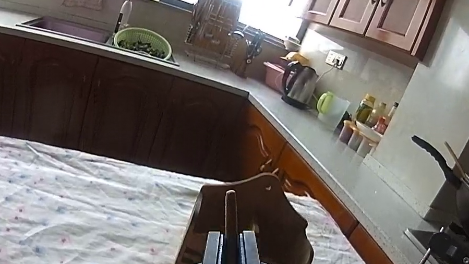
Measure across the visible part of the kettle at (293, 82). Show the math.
True span ≈ 17.6 cm
Endpoints: (282, 79), (313, 89)
Apparent span = sqrt((313 - 282)^2 + (89 - 79)^2) = 33 px
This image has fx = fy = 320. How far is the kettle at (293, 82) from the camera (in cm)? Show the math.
Distance from the camera = focal length * true span / apparent span = 320 * 17.6 / 33 = 170.7 cm
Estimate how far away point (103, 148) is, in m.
1.49
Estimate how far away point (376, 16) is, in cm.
118.5
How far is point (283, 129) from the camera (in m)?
1.19
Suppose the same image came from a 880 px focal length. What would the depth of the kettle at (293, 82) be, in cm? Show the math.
Distance from the camera = focal length * true span / apparent span = 880 * 17.6 / 33 = 469.3 cm
